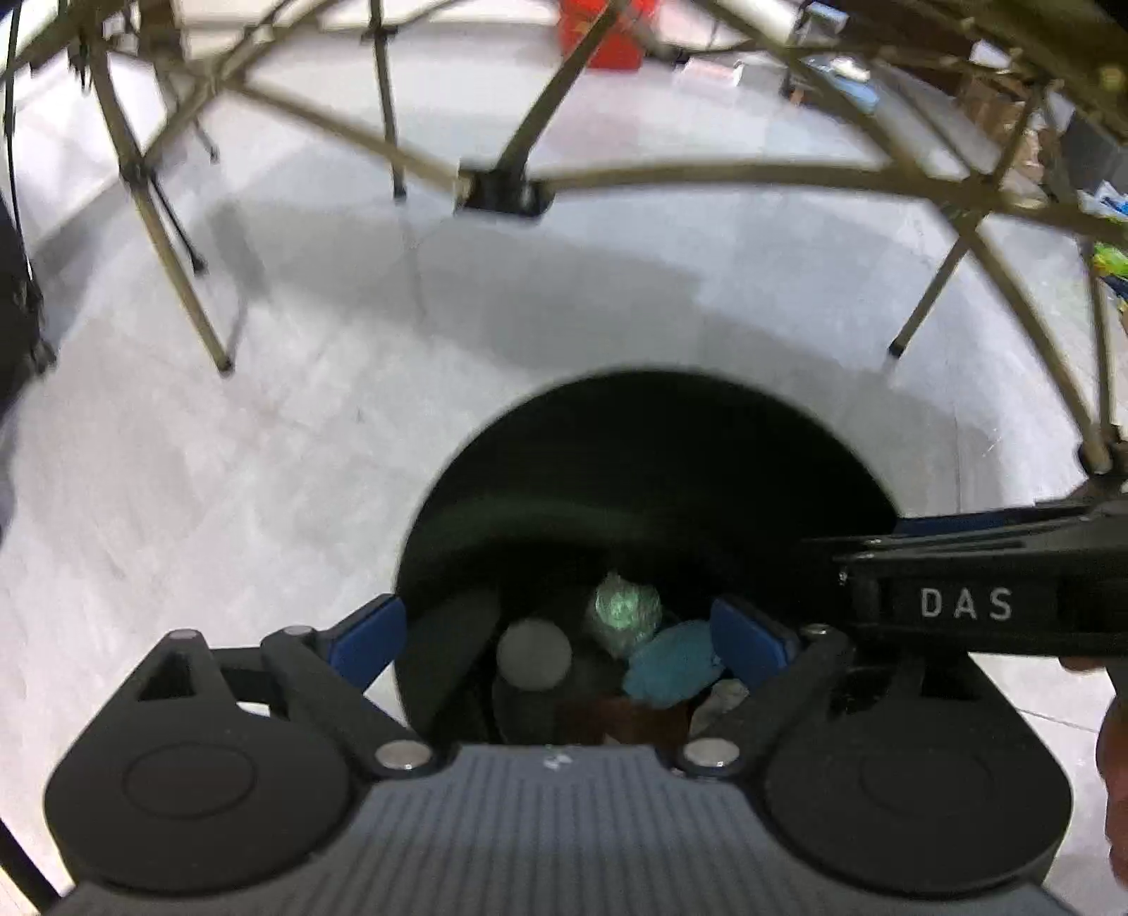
> The crumpled green-silver wad or the round black trash bin, which one's closer?
The round black trash bin.
> the crumpled green-silver wad broader than 1.2 in
(yes/no)
Yes.
